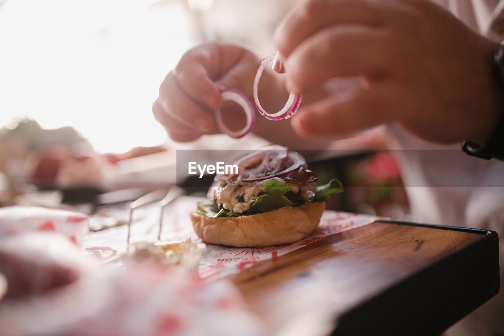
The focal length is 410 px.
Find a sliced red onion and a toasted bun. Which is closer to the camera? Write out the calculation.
Sliced red onion: pixel (290, 101), depth ≈ 28.5 cm
Toasted bun: pixel (260, 226), depth ≈ 33.1 cm
Depths: 28.5 < 33.1
Closer to the camera: sliced red onion
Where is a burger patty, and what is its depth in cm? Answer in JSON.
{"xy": [254, 190], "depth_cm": 34.0}
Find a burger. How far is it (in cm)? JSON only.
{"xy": [263, 201], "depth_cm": 33.3}
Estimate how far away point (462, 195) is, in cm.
43.0
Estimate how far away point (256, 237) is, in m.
0.33
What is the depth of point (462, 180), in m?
0.44
